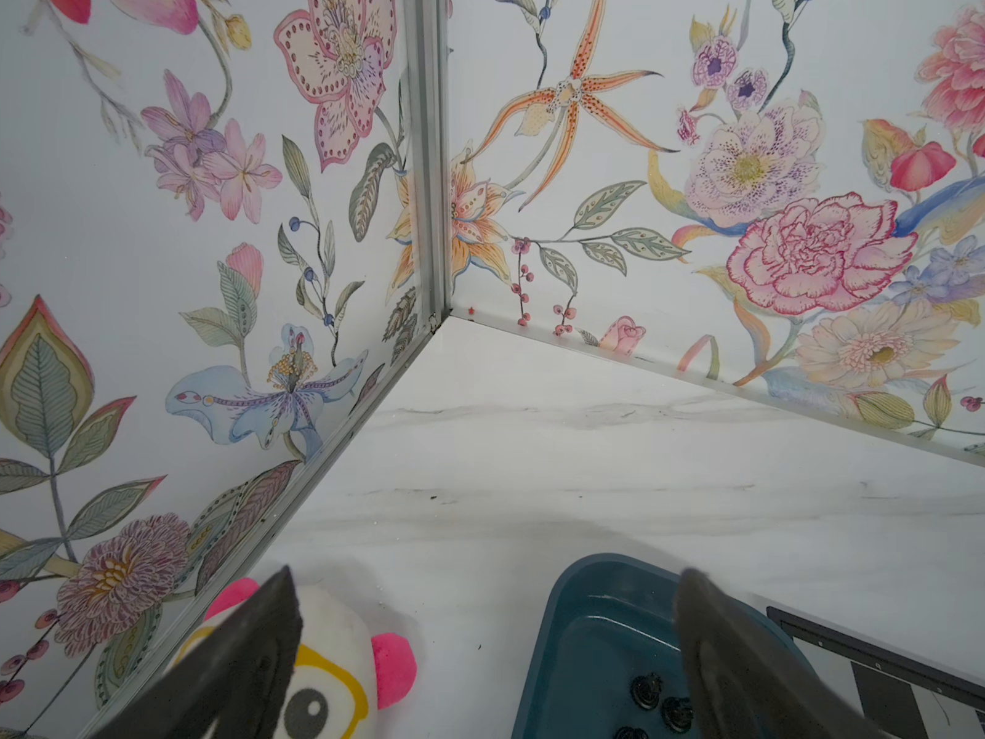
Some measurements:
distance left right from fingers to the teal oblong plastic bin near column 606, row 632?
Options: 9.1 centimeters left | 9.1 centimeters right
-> 9.1 centimeters right
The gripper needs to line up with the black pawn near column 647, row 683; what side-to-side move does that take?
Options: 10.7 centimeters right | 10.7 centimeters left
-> 10.7 centimeters right
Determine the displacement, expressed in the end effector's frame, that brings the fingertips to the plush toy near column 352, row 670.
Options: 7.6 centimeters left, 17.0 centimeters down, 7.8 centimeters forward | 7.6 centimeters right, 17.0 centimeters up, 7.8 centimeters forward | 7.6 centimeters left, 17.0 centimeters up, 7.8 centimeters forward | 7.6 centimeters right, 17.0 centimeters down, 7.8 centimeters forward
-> 7.6 centimeters left, 17.0 centimeters down, 7.8 centimeters forward
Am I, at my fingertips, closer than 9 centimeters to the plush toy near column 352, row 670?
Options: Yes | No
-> No
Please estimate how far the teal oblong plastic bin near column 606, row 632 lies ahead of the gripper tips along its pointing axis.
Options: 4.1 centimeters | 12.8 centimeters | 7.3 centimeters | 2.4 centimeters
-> 12.8 centimeters
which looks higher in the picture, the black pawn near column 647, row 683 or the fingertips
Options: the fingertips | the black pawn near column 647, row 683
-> the fingertips
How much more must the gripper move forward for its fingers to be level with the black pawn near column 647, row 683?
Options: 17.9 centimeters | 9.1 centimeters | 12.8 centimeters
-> 9.1 centimeters
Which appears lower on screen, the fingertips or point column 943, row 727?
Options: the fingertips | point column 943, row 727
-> point column 943, row 727
